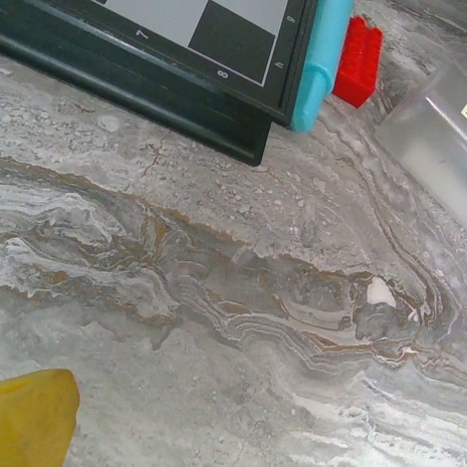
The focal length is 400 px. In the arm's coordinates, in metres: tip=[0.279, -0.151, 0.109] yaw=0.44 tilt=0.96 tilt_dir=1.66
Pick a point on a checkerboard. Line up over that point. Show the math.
Checkerboard: pixel (203, 30)
Where the gripper would land: (177, 404)
Gap right in the picture ~ -0.016 m, after correcting for the viewing angle (in raw pixels, the point is right of the landing spot)
Gap up in the picture ~ 0.170 m
Picture right, in the arm's axes = (cos(yaw), sin(yaw)) = (cos(0.44), sin(0.44)) = (0.905, 0.426)
Picture up, in the arm's axes = (-sin(yaw), cos(yaw)) = (-0.426, 0.905)
Move = gap right * picture right + gap up * picture up = -0.016 * (0.905, 0.426) + 0.170 * (-0.426, 0.905) = (-0.087, 0.147) m
Target = tip + move = (0.279, -0.151) + (-0.087, 0.147) = (0.192, -0.004) m
Length of the move = sqrt((-0.087)**2 + 0.147**2) = 0.171 m
Lined up to begin with (within 0.02 m)? 0.171 >= 0.02, so no
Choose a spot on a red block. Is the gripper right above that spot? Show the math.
Red block: pixel (358, 60)
Where the gripper would land: (177, 404)
Gap right in the picture ~ 0.098 m
Gap up in the picture ~ 0.225 m
Picture right, in the arm's axes = (cos(yaw), sin(yaw)) = (cos(0.44), sin(0.44)) = (0.905, 0.426)
Picture up, in the arm's axes = (-sin(yaw), cos(yaw)) = (-0.426, 0.905)
Move = gap right * picture right + gap up * picture up = 0.098 * (0.905, 0.426) + 0.225 * (-0.426, 0.905) = (-0.007, 0.245) m
Target = tip + move = (0.279, -0.151) + (-0.007, 0.245) = (0.272, 0.094) m
Length of the move = sqrt((-0.007)**2 + 0.245**2) = 0.245 m
Lined up (within 0.02 m)? 0.245 >= 0.02, so no
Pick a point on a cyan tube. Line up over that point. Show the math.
Cyan tube: pixel (322, 60)
Where the gripper would land: (177, 404)
Gap right in the picture ~ 0.062 m
Gap up in the picture ~ 0.197 m
Picture right, in the arm's axes = (cos(yaw), sin(yaw)) = (cos(0.44), sin(0.44)) = (0.905, 0.426)
Picture up, in the arm's axes = (-sin(yaw), cos(yaw)) = (-0.426, 0.905)
Move = gap right * picture right + gap up * picture up = 0.062 * (0.905, 0.426) + 0.197 * (-0.426, 0.905) = (-0.028, 0.205) m
Target = tip + move = (0.279, -0.151) + (-0.028, 0.205) = (0.251, 0.054) m
Length of the move = sqrt((-0.028)**2 + 0.205**2) = 0.207 m
Lined up to begin with (within 0.02 m)? 0.207 >= 0.02, so no
